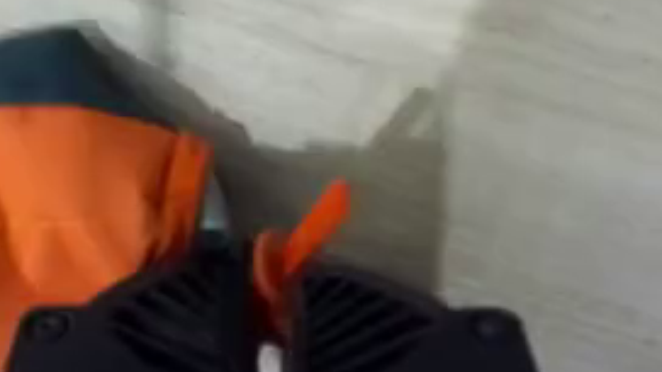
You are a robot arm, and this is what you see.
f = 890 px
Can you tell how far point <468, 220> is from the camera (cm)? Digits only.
21.6
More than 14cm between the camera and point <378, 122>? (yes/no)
yes
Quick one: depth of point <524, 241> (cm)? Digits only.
21.6
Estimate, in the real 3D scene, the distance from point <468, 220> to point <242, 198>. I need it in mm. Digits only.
56
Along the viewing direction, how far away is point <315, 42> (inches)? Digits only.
8.0
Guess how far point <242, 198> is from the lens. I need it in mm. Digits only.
223
